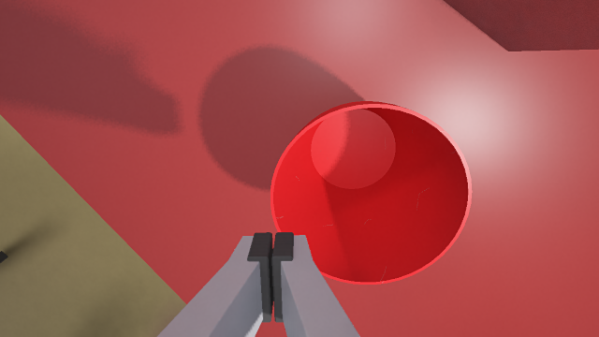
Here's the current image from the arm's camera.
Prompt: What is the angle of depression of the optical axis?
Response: roughly 70 deg

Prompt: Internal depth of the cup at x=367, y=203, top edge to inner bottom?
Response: roughly 9.2cm

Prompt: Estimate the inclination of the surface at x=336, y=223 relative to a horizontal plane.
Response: roughly 80 deg

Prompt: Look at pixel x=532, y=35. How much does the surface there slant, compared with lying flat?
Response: roughly 90 deg

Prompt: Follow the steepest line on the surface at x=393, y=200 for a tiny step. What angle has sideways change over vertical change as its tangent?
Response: roughly 11 deg

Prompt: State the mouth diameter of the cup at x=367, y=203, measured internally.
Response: roughly 9.3cm

